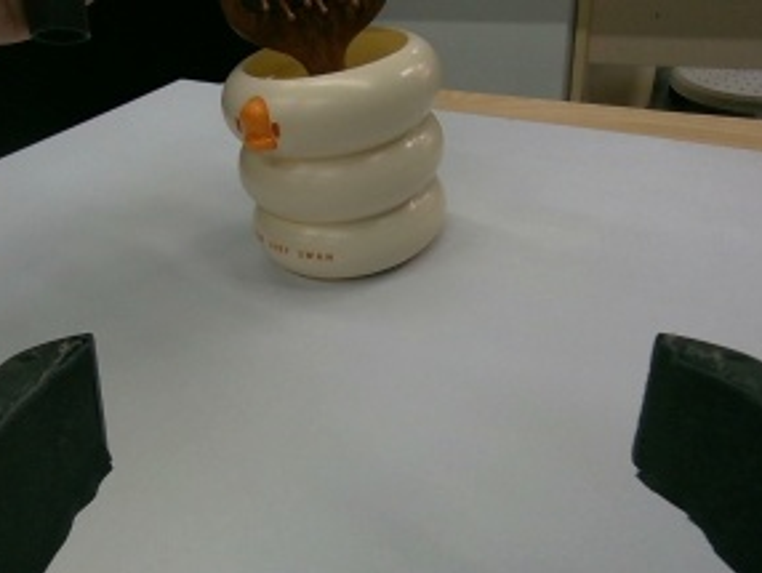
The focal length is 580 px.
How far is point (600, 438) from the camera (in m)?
0.195
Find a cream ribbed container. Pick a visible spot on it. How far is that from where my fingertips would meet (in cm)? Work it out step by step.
Where the fingertips would meet: pixel (361, 353), depth ≈ 11.2 cm
Cream ribbed container: pixel (339, 131), depth ≈ 24.2 cm
Ahead = object depth − fingertip depth = 24.2 − 11.2 = 13.0 cm
Right of the fingertips ≈ 0.1 cm
Down from the fingertips ≈ -8.5 cm
Straight-line distance = √(ahead² + right² + down²) = √(13.0² + 0.1² + (-8.5)²) = 15.5 cm
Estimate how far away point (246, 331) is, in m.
0.274
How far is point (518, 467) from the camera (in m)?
0.192
